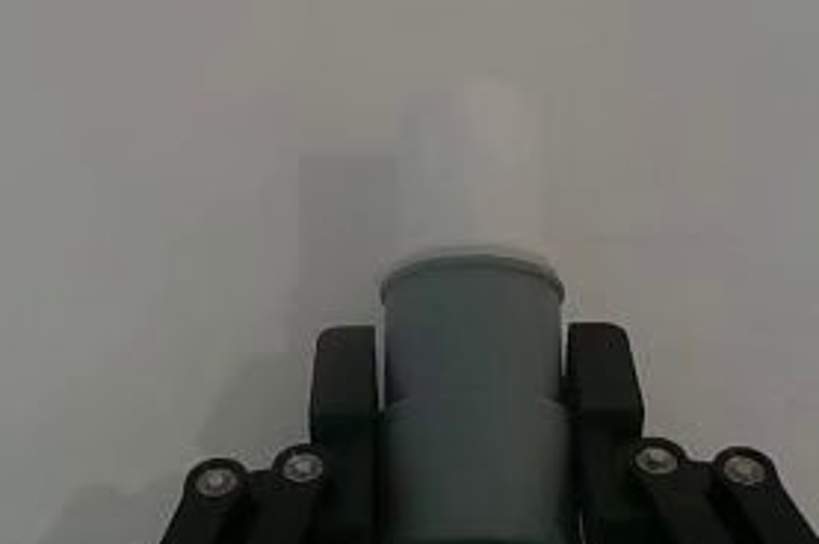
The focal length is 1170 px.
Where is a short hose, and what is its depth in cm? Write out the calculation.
Location: (471, 415)
Edges: (383, 350), (561, 346)
Size in pixels = sqrt((561 - 383)^2 + (350 - 346)^2) = 178 px
Actual size ≈ 2.4 cm
Depth = focal length * actual size / size in pixels = 1170 * 2.4 / 178 = 15.8 cm
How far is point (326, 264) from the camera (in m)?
0.20
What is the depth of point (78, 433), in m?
0.18
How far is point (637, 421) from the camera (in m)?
0.15
